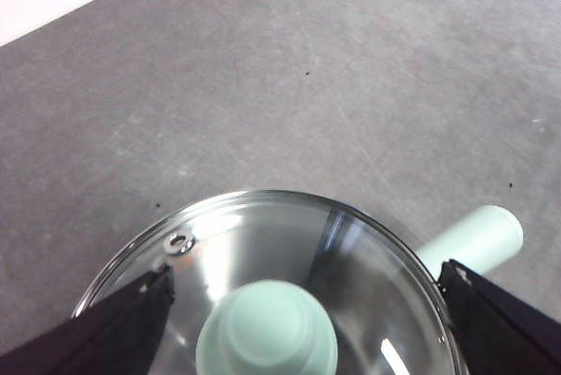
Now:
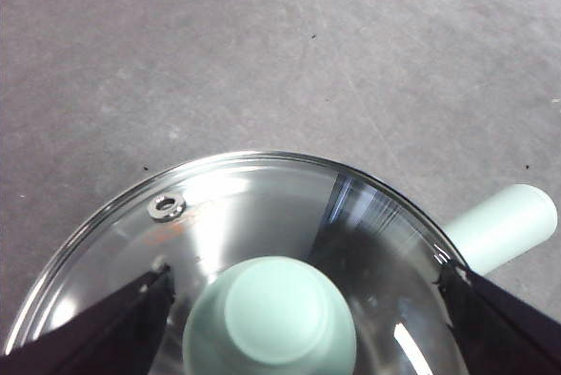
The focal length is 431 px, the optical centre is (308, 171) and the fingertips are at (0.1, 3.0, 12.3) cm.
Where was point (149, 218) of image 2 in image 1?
[164, 252]
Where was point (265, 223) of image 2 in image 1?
[264, 252]
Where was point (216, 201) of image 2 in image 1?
[221, 236]
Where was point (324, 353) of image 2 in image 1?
[308, 356]
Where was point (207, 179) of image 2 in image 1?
[212, 217]
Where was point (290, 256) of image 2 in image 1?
[284, 278]
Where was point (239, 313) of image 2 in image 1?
[237, 325]
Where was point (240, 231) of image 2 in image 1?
[242, 260]
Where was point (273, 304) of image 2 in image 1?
[266, 318]
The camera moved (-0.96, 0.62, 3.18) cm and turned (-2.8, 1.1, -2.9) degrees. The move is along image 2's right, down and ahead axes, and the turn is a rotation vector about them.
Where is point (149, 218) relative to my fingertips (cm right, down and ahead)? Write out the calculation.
Match in image 1: (164, 252)
Lens distortion: small
With the camera's turn undone = (164, 252) rotated by (2.8, -1.1, 2.9) degrees = (152, 223)
Shift in y = 223 - 218 = 5 px, too small to triangulate
Depth ≈ 15.7 cm
Right of the camera = (x - centre x) × depth / focal length = (149 - 308) × 15.7 / 431 = -5.8 cm
Down from the camera = (y - centre y) × depth / focal length = (218 - 171) × 15.7 / 431 = 1.7 cm
From the fingertips = (right, down, depth) - fingertips = (-5.8, 1.7, 15.7) - (0.1, 3.0, 12.3) = (-5.9, -1.3, 3.4) cm
Between the fingers? no
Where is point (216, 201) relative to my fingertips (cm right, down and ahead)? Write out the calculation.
Match in image 1: (221, 236)
Lens distortion: small
With the camera's turn undone = (221, 236) rotated by (2.8, -1.1, 2.9) degrees = (210, 210)
Shift in y = 210 - 201 = 9 px, too small to triangulate
Depth ≈ 16.5 cm
Right of the camera = (x - centre x) × depth / focal length = (216 - 308) × 16.5 / 431 = -3.5 cm
Down from the camera = (y - centre y) × depth / focal length = (201 - 171) × 16.5 / 431 = 1.1 cm
From the fingertips = (right, down, depth) - fingertips = (-3.5, 1.1, 16.5) - (0.1, 3.0, 12.3) = (-3.6, -1.9, 4.2) cm
Between the fingers? no
